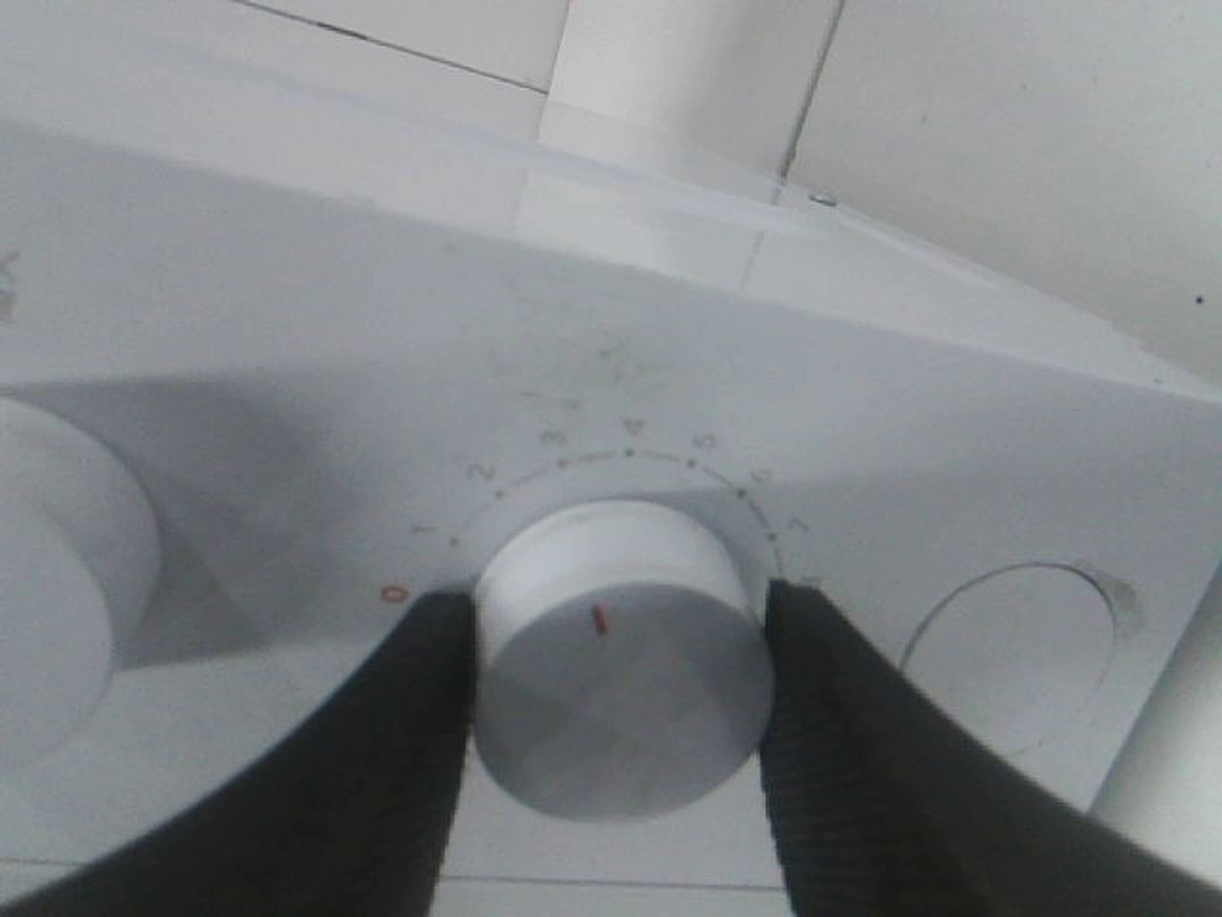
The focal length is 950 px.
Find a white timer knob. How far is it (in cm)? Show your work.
Position in the image: (615, 669)
Opposite edges: (623, 499), (623, 818)
Span in the image = 818 - 499 = 319 px
Actual span ≈ 3.8 cm
Depth = focal length × actual span / span in the image = 950 × 3.8 / 319 = 11.3 cm
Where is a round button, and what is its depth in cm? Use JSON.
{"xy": [1012, 661], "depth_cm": 14.4}
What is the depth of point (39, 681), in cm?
9.8
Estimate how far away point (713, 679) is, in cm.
10.9
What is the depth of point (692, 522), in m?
0.121
